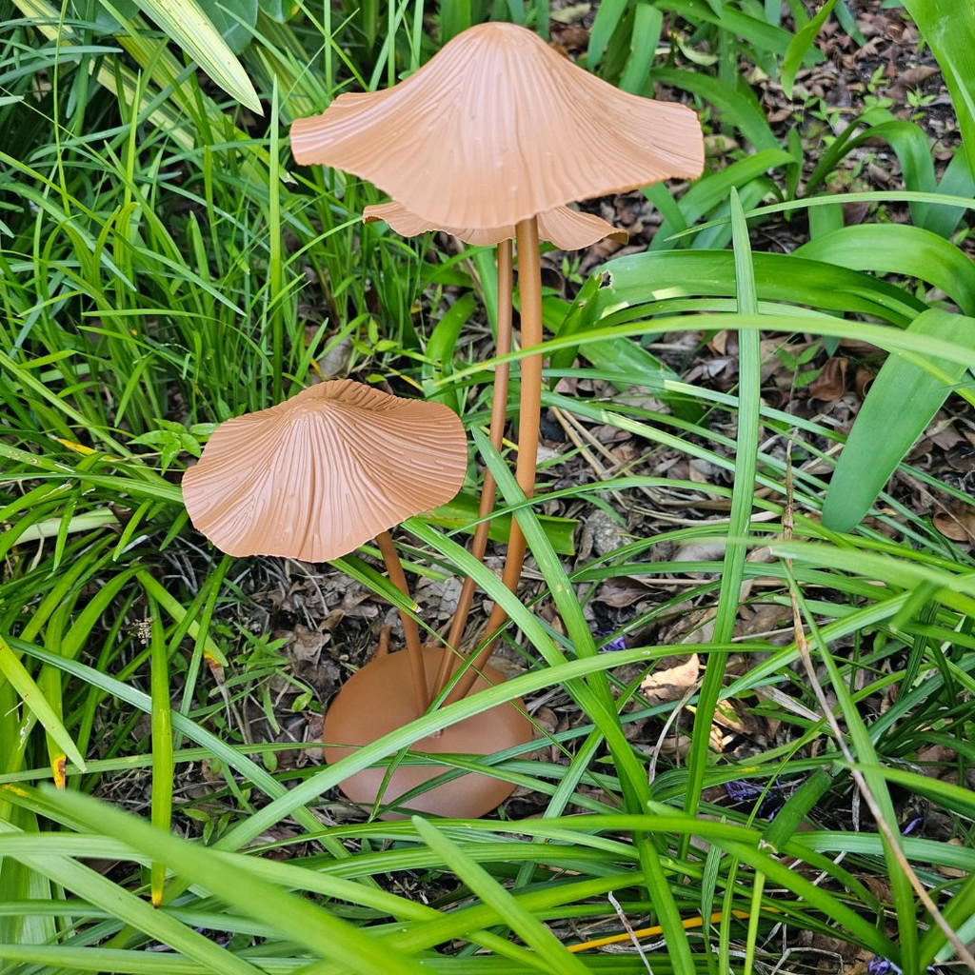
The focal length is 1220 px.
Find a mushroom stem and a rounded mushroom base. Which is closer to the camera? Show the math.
Mushroom stem: at (526, 427), depth ≈ 74.6 cm
Rounded mushroom base: at (397, 708), depth ≈ 90.1 cm
Compare the depths: 74.6 < 90.1
Closer to the camera: mushroom stem
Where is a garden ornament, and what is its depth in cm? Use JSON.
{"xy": [501, 181], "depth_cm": 61.4}
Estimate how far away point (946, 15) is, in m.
0.937
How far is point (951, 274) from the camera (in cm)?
95.4
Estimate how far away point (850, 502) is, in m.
0.852
